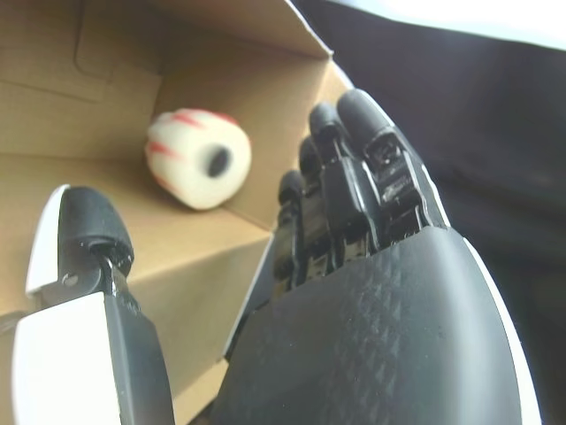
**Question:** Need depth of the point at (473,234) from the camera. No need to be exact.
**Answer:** It's 703 mm away.

